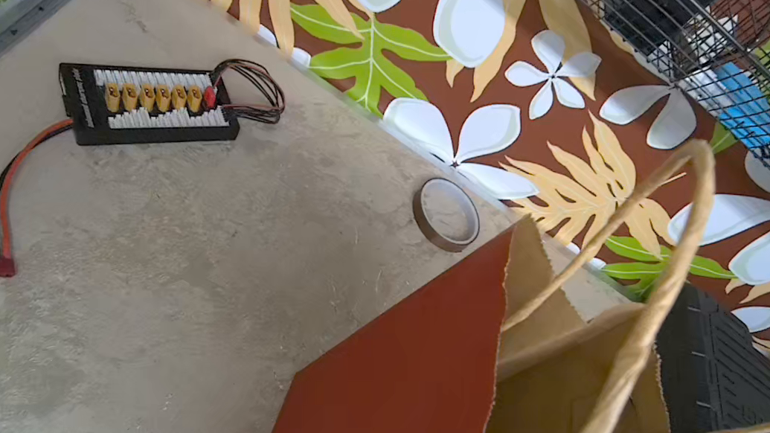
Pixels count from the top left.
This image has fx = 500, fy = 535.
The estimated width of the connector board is 0.070 m.
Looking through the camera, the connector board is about 0.435 m away.
